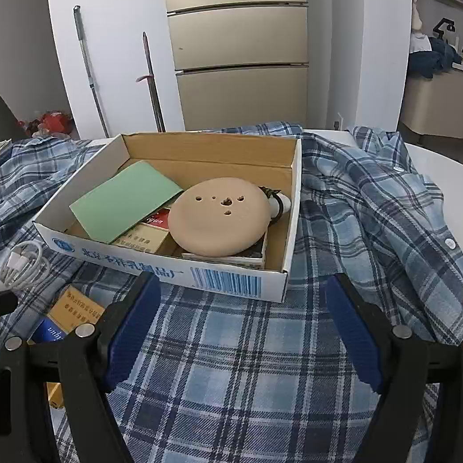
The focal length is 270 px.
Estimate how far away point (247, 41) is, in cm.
89.5
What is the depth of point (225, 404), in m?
0.13
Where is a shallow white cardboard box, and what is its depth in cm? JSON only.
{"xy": [235, 280], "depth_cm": 18.0}
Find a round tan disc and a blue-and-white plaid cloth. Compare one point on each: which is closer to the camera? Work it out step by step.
Round tan disc: at (218, 217), depth ≈ 21.0 cm
Blue-and-white plaid cloth: at (237, 388), depth ≈ 14.2 cm
Depths: 14.2 < 21.0
Answer: blue-and-white plaid cloth
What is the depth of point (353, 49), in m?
1.04
